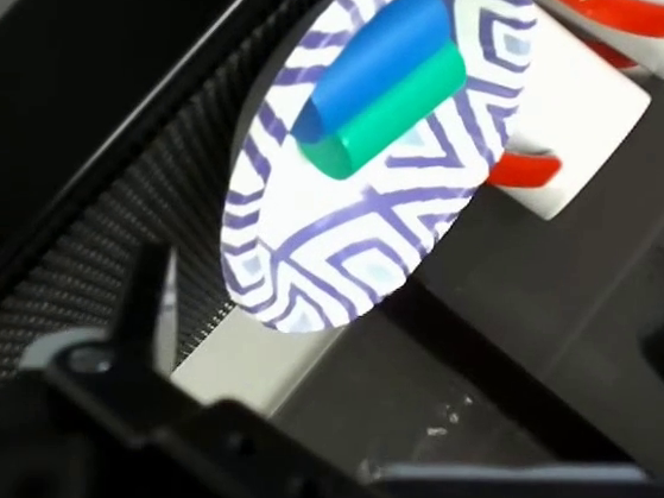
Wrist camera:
[INFO] range to the bowl at x=391, y=222: 13.7 in
[INFO] measured depth of the blue cylinder at x=373, y=64: 10.6 in
[INFO] depth gap the spot at x=456, y=418 vs the spot at x=405, y=39: 10.1 in
